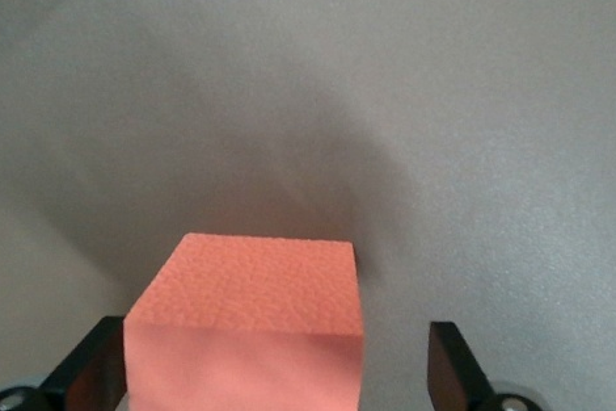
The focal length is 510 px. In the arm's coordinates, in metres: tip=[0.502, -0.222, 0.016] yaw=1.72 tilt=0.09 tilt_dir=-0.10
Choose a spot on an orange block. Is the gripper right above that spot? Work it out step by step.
Orange block: pixel (245, 330)
Spot straight below the gripper: (280, 347)
Error right in the picture ≈ -0.005 m
Error up in the picture ≈ 0.025 m
Picture right, in the arm's axes = (cos(yaw), sin(yaw)) = (cos(1.72), sin(1.72)) = (-0.149, 0.989)
Picture up, in the arm's axes = (-sin(yaw), cos(yaw)) = (-0.989, -0.149)
Move = error right · picture right + error up · picture up = -0.005 · (-0.149, 0.989) + 0.025 · (-0.989, -0.149) = (-0.024, -0.009) m
Goal = tip + move = (0.502, -0.222) + (-0.024, -0.009) = (0.478, -0.231) m
Length of the move = √((-0.024)² + (-0.009)²) = 0.026 m
Lined up (within 0.02 m)? 0.026 ≥ 0.02, so no
